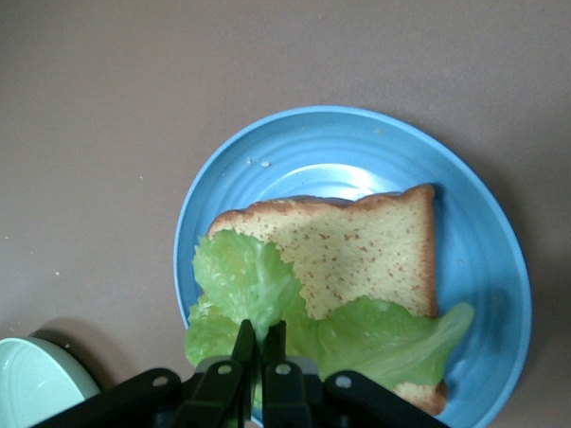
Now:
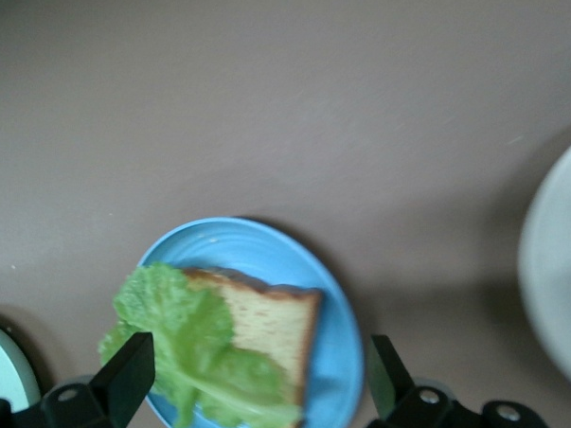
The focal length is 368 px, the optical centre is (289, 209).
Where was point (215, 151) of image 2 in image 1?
[244, 53]
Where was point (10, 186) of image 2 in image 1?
[38, 184]
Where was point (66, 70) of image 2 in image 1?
[64, 32]
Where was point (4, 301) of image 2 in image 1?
[57, 316]
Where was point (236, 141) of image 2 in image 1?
[267, 30]
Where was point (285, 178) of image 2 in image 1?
[342, 52]
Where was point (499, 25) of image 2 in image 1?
out of view
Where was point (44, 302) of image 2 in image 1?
[95, 306]
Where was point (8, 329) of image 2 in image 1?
[67, 346]
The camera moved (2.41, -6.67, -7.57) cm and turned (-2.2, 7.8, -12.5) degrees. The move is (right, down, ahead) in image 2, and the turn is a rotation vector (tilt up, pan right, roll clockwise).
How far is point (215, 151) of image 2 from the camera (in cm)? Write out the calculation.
In image 1: (244, 53)
Lens distortion: small
Corrected for the turn = (244, 53) rotated by (2.2, -7.8, 12.5) degrees = (229, 21)
Shift in y = 21 − 151 = -130 px
Pixels from centre = 21 − 209 = -188 px
Depth = (focal length × move down − pixels from centre × move ahead) ÷ shift = (368 × (-6.67) − (-188) × (-7.57)) ÷ (-130) = (-2454.56 − 1423.16) ÷ (-130) = -3877.72 ÷ (-130) = 29.8 cm
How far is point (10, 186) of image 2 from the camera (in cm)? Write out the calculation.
In image 1: (38, 184)
Lens distortion: small
Corrected for the turn = (38, 184) rotated by (2.2, -7.8, 12.5) degrees = (-30, 100)
Shift in y = 100 − 186 = -86 px
Pixels from centre = 100 − 209 = -109 px
Depth = (focal length × move down − pixels from centre × move ahead) ÷ shift = (368 × (-6.67) − (-109) × (-7.57)) ÷ (-86) = (-2454.56 − 825.13) ÷ (-86) = -3279.69 ÷ (-86) = 38.1 cm
